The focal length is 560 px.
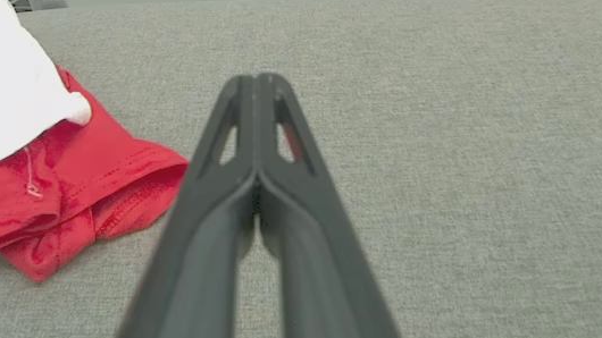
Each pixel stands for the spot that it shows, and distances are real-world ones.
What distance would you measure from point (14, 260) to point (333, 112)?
187mm

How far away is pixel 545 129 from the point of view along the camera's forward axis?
0.32m

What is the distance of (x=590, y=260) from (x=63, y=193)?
0.24 m

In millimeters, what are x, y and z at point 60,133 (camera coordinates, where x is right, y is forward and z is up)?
(-133, 295, 19)

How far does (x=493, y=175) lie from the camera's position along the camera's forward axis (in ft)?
0.98

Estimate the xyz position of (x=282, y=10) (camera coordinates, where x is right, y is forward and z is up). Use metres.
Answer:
(-0.014, 0.427, 0.125)

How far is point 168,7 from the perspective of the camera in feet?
1.46

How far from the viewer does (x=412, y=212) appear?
0.933 feet

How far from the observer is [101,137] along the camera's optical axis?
288mm

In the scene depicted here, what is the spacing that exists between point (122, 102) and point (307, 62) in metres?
0.12

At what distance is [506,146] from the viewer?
0.31 meters

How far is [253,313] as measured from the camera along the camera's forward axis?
25.0 centimetres

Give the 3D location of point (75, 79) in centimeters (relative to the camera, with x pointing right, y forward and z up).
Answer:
(-14.6, 34.1, 5.6)

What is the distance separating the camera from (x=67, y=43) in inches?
15.66

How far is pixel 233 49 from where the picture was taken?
38.0 cm
